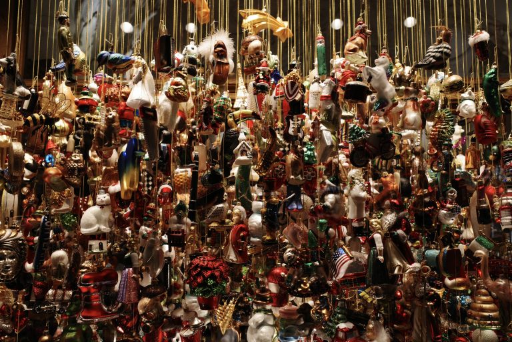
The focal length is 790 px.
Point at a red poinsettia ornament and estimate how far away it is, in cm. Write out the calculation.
Location: (207, 279)
Opposite edges: (207, 255), (208, 308)
Apparent span = sqrt((208 - 207)^2 + (308 - 255)^2) = 53 px
Real span ≈ 9.3 cm
Depth = focal length * real span / apparent span = 790 * 9.3 / 53 = 138.6 cm
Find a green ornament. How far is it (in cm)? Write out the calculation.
Location: (493, 91)
Opposite edges: (493, 65), (496, 117)
Apparent span = sqrt((496 - 493)^2 + (117 - 65)^2) = 52 px
Real span ≈ 9.4 cm
Depth = focal length * real span / apparent span = 790 * 9.4 / 52 = 142.8 cm
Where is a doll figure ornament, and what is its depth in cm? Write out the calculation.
Location: (66, 44)
Opposite edges: (61, 1), (71, 85)
Apparent span = sqrt((71 - 61)^2 + (85 - 1)^2) = 85 px
Real span ≈ 16.0 cm
Depth = focal length * real span / apparent span = 790 * 16.0 / 85 = 148.7 cm
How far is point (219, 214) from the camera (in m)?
1.444
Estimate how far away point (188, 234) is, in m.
1.466
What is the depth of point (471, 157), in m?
1.617
